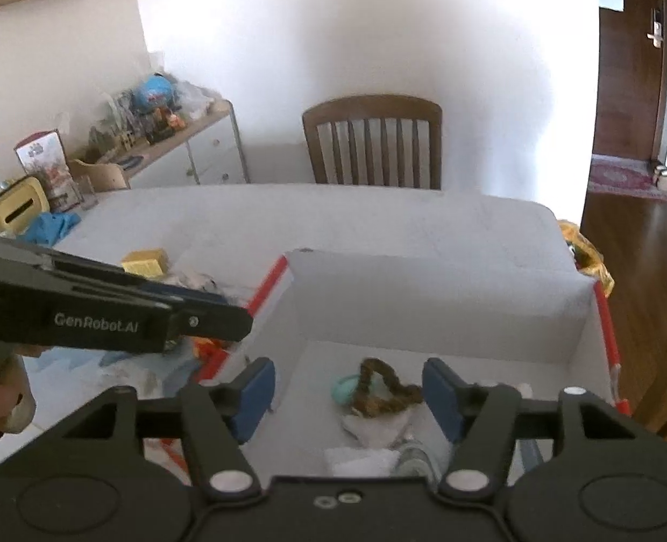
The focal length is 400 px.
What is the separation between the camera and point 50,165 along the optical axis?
0.84 m

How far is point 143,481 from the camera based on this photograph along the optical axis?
5.2cm

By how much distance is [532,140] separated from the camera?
115.6 cm

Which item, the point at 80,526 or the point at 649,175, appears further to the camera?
the point at 649,175

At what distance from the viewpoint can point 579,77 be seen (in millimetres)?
972

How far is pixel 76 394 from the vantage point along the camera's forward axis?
15.53 inches

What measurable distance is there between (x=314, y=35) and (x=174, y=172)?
638 millimetres

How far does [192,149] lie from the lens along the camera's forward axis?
3.966 feet

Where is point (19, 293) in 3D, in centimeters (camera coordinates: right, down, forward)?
(-10.2, 0.7, 10.0)

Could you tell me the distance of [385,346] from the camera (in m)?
0.39

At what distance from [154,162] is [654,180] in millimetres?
2881

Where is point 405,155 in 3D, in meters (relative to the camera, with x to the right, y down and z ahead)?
(0.235, -0.382, 1.270)

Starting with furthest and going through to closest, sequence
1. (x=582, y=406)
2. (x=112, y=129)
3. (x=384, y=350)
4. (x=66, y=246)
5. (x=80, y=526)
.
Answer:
(x=112, y=129) > (x=66, y=246) > (x=384, y=350) > (x=582, y=406) > (x=80, y=526)

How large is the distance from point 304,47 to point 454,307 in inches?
46.51

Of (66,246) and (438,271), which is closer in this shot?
(438,271)

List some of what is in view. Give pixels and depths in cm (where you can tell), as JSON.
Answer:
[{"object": "white crumpled tissue", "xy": [373, 425], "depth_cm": 29.5}, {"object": "brown braided hair tie", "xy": [384, 390]}]

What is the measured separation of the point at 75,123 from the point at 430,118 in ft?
3.64

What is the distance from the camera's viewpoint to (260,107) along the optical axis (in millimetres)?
1375
